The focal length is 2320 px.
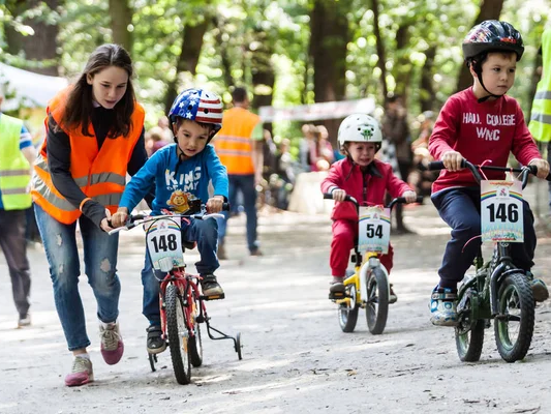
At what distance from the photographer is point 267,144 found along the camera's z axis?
57.6 m

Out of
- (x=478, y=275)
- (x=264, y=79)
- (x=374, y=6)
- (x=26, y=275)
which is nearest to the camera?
(x=478, y=275)

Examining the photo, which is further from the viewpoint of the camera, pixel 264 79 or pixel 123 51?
pixel 264 79

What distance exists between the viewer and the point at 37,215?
14314 millimetres

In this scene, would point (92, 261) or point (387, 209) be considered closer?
point (92, 261)

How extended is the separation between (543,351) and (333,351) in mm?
2737

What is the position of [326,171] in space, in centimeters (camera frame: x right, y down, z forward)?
(121, -85, 5547)

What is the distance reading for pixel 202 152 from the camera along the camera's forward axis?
1427 cm

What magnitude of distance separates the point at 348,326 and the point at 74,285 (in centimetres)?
431

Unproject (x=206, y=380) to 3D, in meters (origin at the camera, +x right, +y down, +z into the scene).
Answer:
(-0.42, 1.05, 14.06)

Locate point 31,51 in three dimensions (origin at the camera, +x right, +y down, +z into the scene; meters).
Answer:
(-4.48, -2.86, 42.66)

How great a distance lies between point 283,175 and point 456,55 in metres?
12.3

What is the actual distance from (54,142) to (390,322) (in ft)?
19.1

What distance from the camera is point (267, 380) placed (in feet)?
44.7

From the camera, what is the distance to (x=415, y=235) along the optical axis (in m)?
37.6

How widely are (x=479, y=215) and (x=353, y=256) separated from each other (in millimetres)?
5013

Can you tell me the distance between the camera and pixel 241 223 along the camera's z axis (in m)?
49.7

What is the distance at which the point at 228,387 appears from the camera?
13289 mm

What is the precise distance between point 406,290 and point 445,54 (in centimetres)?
4905

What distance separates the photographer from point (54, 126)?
13.7m

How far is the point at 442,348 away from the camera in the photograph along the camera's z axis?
15.1 metres

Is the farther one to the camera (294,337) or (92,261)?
(294,337)

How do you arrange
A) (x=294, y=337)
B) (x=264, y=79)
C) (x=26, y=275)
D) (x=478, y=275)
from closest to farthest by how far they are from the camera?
(x=478, y=275), (x=294, y=337), (x=26, y=275), (x=264, y=79)
